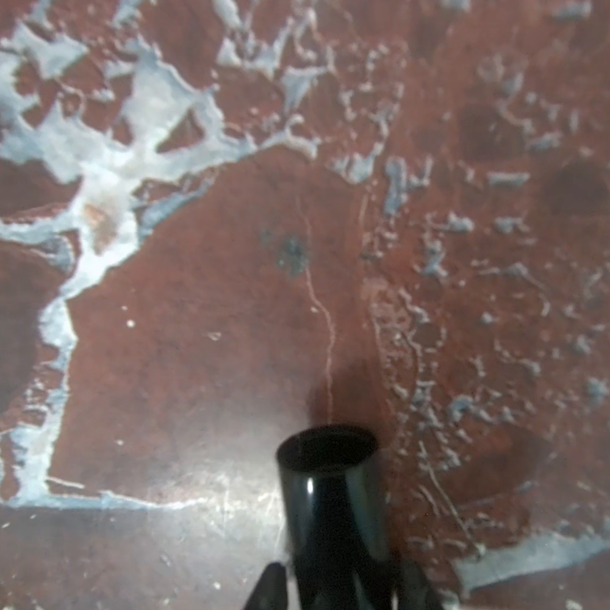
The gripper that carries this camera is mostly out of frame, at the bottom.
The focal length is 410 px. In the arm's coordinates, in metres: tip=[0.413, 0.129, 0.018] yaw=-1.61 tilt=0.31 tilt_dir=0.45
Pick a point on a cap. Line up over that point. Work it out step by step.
Cap: at (337, 546)
Going straight down, the gripper lands at: (341, 584)
Error right in the picture ≈ 0.001 m
Error up in the picture ≈ 0.018 m
Picture right, in the arm's axes = (cos(yaw), sin(yaw)) = (cos(-1.61), sin(-1.61)) = (-0.039, -0.999)
Picture up, in the arm's axes = (-sin(yaw), cos(yaw)) = (0.999, -0.039)
Move = error right × picture right + error up × picture up = 0.001 × (-0.039, -0.999) + 0.018 × (0.999, -0.039) = (0.018, -0.002) m
Target = tip + move = (0.413, 0.129) + (0.018, -0.002) = (0.431, 0.127) m
Length of the move = √(0.018² + (-0.002)²) = 0.018 m
Lined up to begin with (within 0.02 m)? 0.018 < 0.02, so yes
